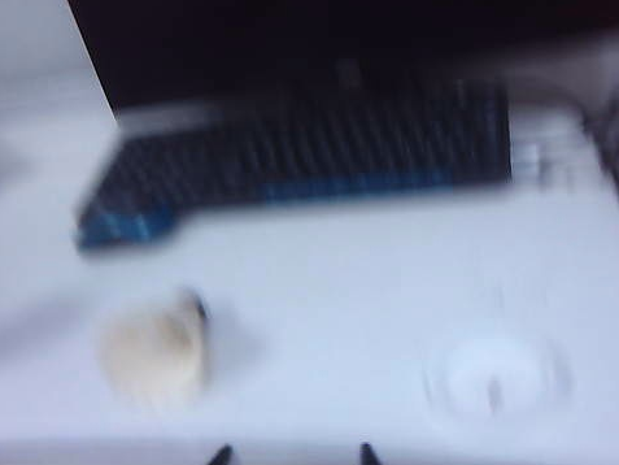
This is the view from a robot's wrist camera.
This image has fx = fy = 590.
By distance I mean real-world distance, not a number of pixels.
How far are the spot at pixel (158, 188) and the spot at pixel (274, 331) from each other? 26.9 centimeters
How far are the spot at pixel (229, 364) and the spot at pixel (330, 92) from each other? 31.9 centimeters
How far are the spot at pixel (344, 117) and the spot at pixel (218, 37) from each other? 14.8 centimeters
